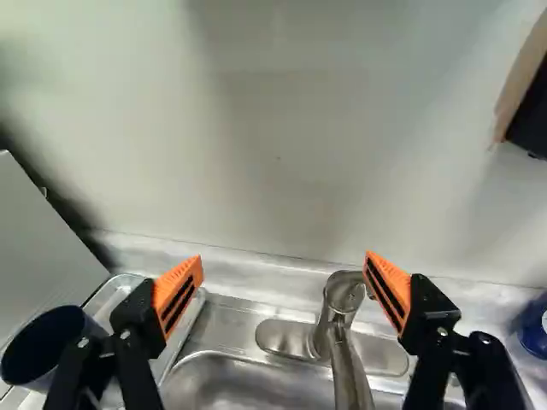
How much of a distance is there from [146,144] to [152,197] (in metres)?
0.11

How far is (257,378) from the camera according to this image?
0.35 meters

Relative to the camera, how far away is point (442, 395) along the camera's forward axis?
78mm

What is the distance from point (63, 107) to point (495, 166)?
1.926 feet

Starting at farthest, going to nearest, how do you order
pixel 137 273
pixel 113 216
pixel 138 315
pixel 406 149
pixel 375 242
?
pixel 137 273
pixel 113 216
pixel 375 242
pixel 406 149
pixel 138 315

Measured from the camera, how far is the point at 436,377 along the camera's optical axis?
85mm

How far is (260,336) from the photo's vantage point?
376 mm

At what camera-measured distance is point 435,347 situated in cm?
9.6

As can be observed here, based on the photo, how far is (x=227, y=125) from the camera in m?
0.26

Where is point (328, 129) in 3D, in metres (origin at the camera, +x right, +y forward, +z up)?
(0.057, 0.245, 0.101)

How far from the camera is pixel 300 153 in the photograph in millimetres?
269

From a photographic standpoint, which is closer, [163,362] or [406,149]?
[406,149]

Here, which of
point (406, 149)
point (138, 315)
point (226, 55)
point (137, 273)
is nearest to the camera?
point (138, 315)

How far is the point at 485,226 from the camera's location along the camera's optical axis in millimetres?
287

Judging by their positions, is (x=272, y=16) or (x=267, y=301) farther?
(x=267, y=301)

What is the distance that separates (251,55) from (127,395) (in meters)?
0.28

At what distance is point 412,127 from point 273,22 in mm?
181

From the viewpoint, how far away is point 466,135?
222 mm

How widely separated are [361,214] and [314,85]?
189 mm

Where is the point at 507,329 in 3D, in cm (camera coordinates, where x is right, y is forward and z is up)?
(41.6, 36.0, -21.3)

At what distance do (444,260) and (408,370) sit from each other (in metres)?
0.19

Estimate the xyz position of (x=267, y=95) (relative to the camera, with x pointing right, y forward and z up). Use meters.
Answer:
(-0.016, 0.234, 0.136)

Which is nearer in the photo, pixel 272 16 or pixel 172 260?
pixel 272 16
